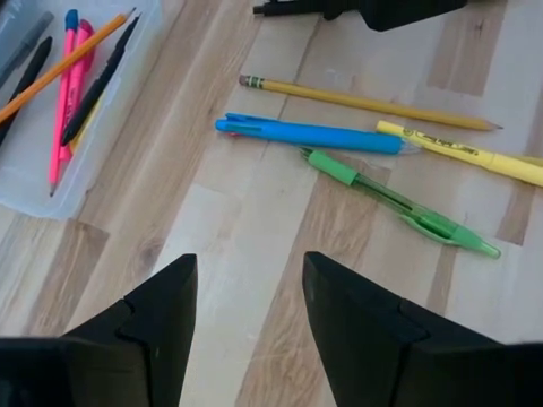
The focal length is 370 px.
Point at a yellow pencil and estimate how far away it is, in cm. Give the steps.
Pixel: (369, 102)
Endpoints: (239, 80), (498, 128)
Size in the image = √((498 - 239)² + (128 - 80)²) = 263 px
Actual size ≈ 19.1 cm
Distance = focal length × actual size / size in the image = 370 × 19.1 / 263 = 26.9 cm
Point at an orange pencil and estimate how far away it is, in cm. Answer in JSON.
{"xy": [48, 77], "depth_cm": 31.2}
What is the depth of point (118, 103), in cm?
30.3
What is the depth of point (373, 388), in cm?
6.7
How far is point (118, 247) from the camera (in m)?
0.279
